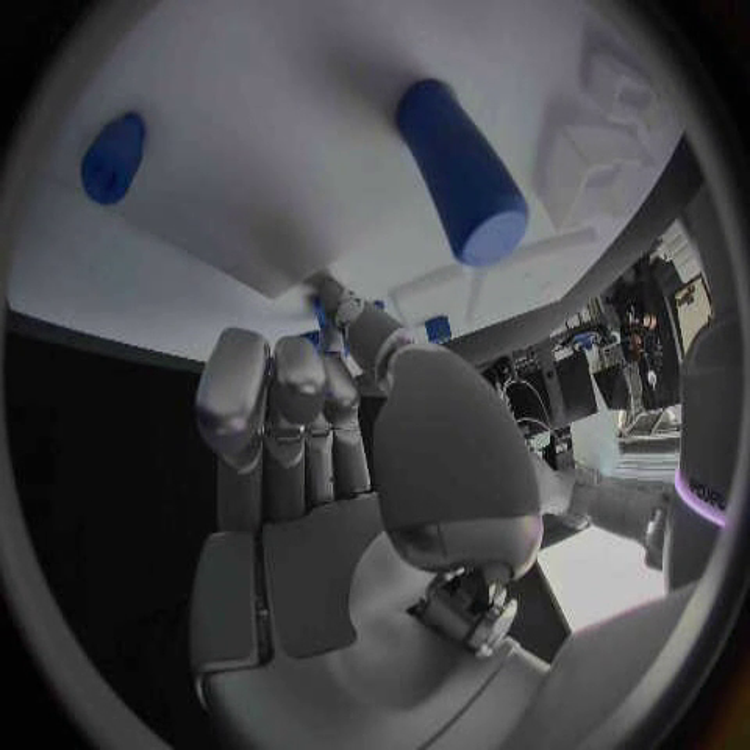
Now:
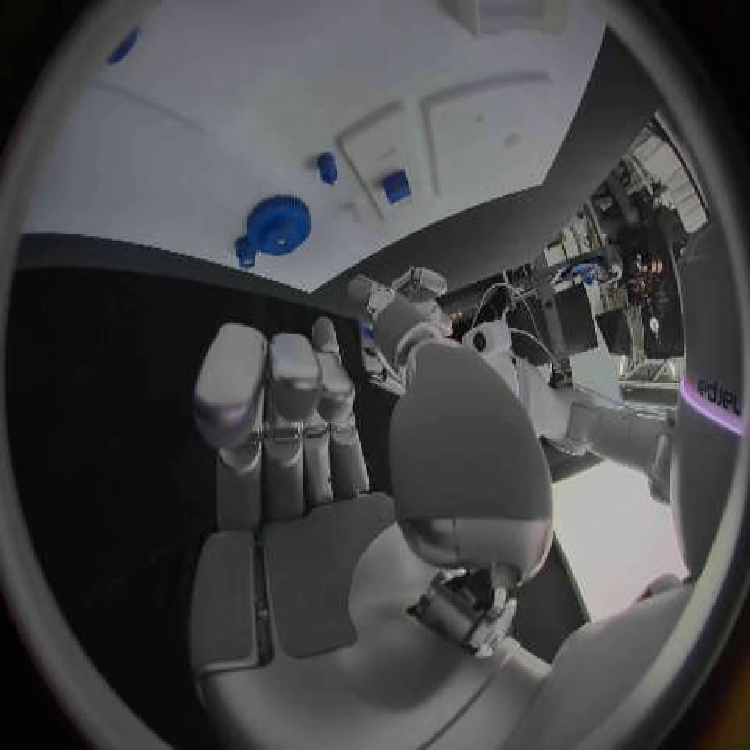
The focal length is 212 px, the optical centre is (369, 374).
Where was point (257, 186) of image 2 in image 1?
[302, 322]
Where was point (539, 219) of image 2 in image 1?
[551, 318]
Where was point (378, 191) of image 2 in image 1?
[420, 328]
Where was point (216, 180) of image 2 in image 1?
[260, 315]
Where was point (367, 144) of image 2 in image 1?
[422, 300]
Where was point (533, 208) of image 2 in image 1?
[547, 313]
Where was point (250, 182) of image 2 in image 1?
[297, 318]
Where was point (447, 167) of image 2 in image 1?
[483, 306]
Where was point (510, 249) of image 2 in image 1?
[519, 340]
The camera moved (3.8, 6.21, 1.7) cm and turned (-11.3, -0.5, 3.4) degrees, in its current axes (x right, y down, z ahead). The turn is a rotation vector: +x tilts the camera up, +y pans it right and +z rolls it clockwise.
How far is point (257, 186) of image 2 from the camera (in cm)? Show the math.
Match in image 1: (302, 322)
Lens distortion: too large to triangulate
Estimated depth ≈ 13.0 cm
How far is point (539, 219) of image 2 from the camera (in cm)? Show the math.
Match in image 1: (551, 318)
Lens distortion: too large to triangulate
Estimated depth ≈ 28.2 cm
